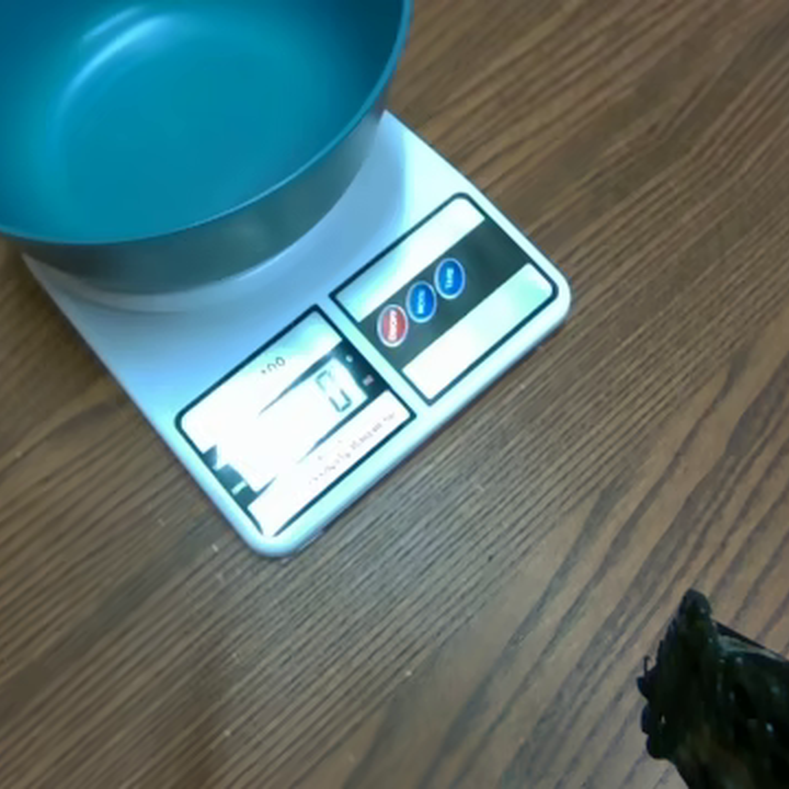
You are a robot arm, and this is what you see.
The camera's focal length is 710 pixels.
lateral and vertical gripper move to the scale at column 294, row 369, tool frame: left by 1.2 centimeters, then down by 3.2 centimeters
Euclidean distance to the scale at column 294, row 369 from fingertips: 16.8 centimeters
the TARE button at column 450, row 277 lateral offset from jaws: right by 4.5 centimeters
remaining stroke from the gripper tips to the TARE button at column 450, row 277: 18.8 centimeters
